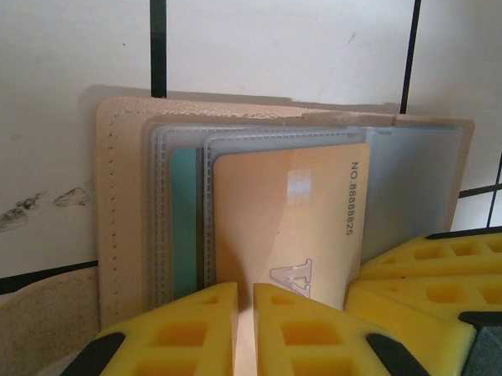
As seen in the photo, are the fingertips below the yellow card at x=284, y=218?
yes
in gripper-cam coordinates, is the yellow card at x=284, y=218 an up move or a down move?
up
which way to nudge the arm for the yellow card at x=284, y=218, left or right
right
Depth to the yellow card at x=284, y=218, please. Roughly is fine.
roughly 10 cm
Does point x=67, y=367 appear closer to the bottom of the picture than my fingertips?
yes
